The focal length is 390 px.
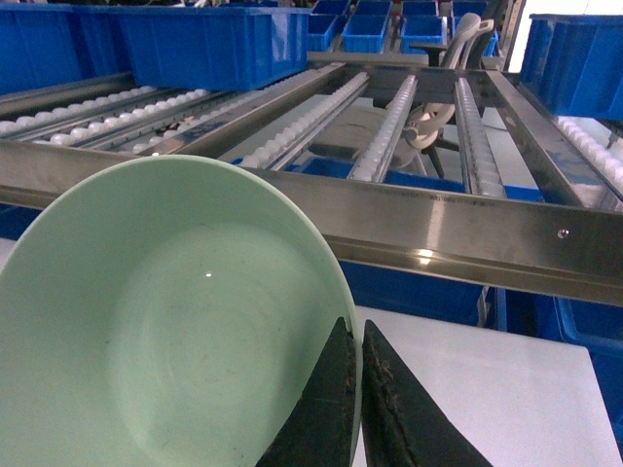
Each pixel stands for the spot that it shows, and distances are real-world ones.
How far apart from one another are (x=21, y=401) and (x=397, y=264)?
0.362m

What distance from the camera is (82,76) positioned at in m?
0.922

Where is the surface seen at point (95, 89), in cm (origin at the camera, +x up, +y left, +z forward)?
(34.7, 51.1, 88.5)

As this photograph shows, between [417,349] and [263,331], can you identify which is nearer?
[263,331]

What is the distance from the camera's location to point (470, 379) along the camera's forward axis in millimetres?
427

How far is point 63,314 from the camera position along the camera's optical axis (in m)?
0.138

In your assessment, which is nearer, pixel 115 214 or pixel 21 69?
pixel 115 214

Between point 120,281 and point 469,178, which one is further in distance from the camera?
point 469,178

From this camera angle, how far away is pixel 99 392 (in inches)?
5.68

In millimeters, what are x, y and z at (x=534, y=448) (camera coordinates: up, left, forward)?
(-199, -205, 370)

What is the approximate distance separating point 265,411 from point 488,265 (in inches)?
13.23

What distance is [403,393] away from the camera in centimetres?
7.3

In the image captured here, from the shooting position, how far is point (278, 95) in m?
0.793

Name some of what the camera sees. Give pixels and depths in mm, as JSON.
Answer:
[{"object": "green bowl", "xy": [165, 321], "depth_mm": 150}]

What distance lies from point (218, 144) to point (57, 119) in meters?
0.375

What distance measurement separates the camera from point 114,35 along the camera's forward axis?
0.956 m

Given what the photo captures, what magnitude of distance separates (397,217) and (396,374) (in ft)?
1.098

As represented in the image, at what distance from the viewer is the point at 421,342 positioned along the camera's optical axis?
18.33 inches
